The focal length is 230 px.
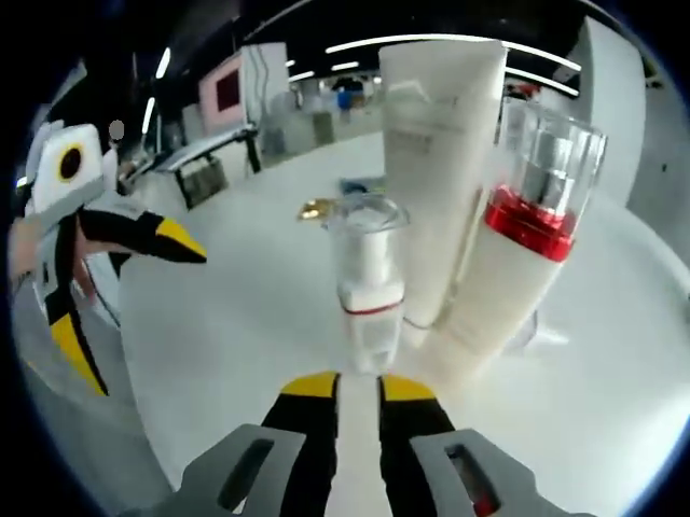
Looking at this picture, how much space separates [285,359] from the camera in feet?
0.538

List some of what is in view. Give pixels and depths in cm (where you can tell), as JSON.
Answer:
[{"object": "small bottle", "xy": [371, 291], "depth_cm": 8.6}, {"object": "tube", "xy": [442, 163], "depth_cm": 7.5}, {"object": "red-band bottle", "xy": [518, 259]}]

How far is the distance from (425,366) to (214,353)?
0.590 ft

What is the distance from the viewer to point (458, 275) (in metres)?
0.100

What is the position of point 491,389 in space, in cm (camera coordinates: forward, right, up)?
(13.1, 9.6, -8.7)

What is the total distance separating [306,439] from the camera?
0.053 m

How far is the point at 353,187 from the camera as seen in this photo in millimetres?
381

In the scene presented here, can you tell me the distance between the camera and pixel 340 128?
253.1 cm

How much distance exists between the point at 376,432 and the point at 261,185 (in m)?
0.502

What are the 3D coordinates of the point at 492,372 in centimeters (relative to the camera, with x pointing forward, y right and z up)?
(14.1, 10.1, -7.8)

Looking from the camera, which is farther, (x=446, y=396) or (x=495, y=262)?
(x=446, y=396)

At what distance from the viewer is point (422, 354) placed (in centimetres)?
16.0

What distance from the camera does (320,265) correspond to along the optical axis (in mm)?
241

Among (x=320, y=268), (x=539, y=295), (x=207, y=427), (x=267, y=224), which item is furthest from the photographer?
(x=267, y=224)

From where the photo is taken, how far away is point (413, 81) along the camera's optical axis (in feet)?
0.214

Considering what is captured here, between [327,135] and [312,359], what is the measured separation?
3385 millimetres

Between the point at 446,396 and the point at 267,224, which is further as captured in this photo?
the point at 267,224

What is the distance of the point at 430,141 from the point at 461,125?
0.015 metres
